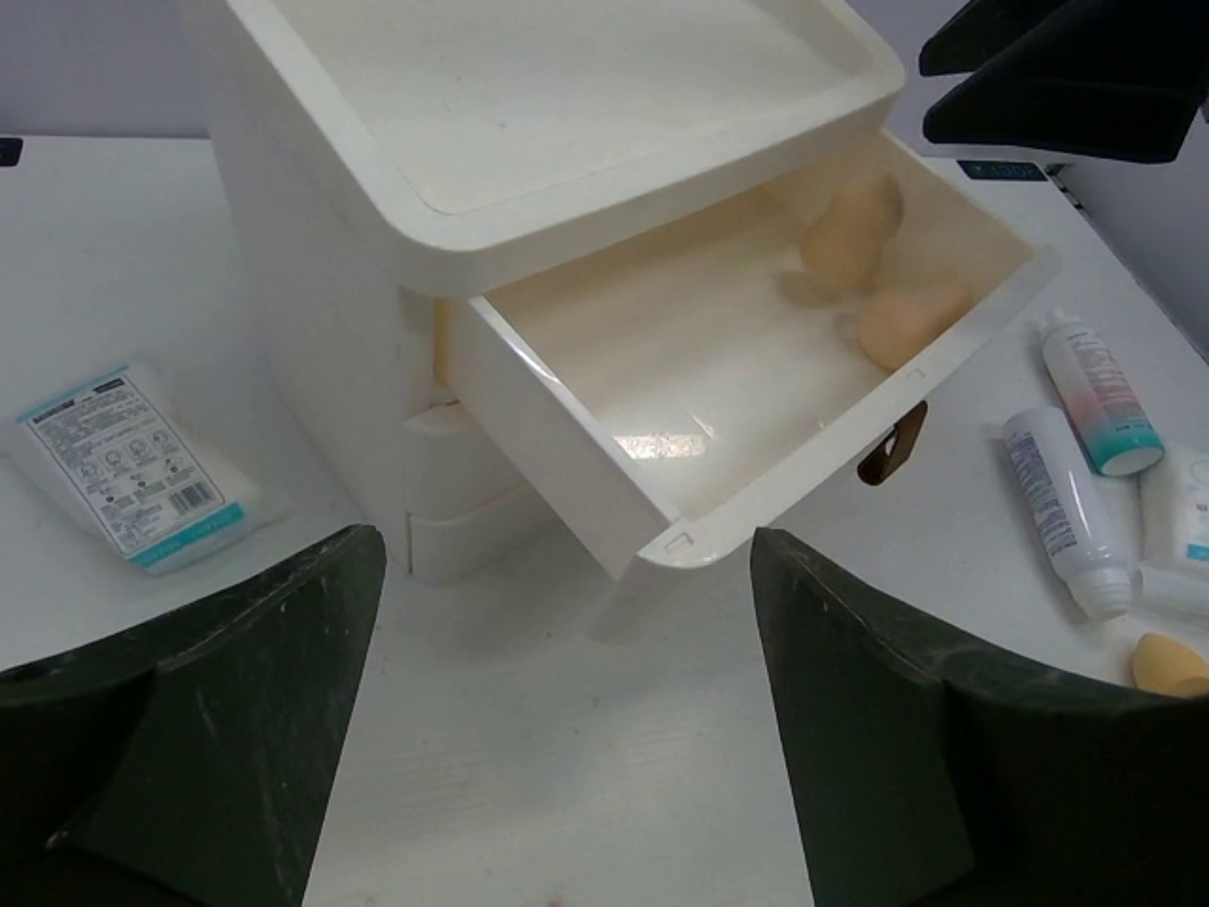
Prompt: From end to end, how long is the white tube seen at 1089,558 in cm? Leave out the unit.
Response: 15.5

Prompt: What's the distance between the drawer seen at 669,382 and the white tube seen at 1089,558 in cm? Leave out the unit.
Response: 34.6

Prompt: Where along the depth axis is the drawer seen at 669,382, counting from the camera in cm? Leave out the unit.
Response: 32.8

